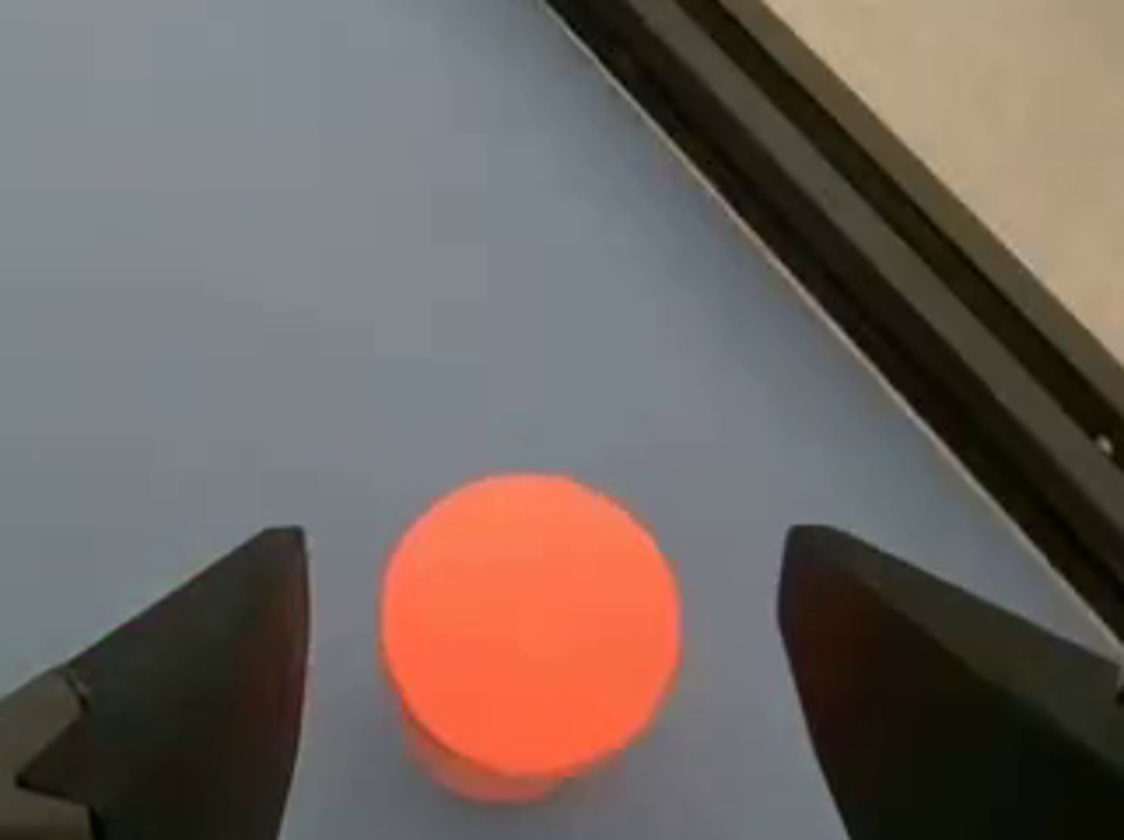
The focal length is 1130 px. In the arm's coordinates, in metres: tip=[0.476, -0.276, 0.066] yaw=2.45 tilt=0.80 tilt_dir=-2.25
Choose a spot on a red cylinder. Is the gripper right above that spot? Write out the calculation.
Red cylinder: at (526, 628)
Where the gripper would land: (545, 566)
Error right in the image ≈ -0.002 m
Error up in the image ≈ -0.007 m
Image right, in the arm's axes = (cos(yaw), sin(yaw)) = (cos(2.45), sin(2.45)) = (-0.770, 0.638)
Image up, in the arm's axes = (-sin(yaw), cos(yaw)) = (-0.638, -0.770)
Move = error right * image right + error up * image up = -0.002 * (-0.770, 0.638) + (-0.007) * (-0.638, -0.770) = (0.006, 0.004) m
Target = tip + move = (0.476, -0.276) + (0.006, 0.004) = (0.482, -0.272) m
Distance to move = sqrt(0.006^2 + 0.004^2) = 0.007 m
Lined up (within 0.02 m)? 0.007 < 0.02, so yes
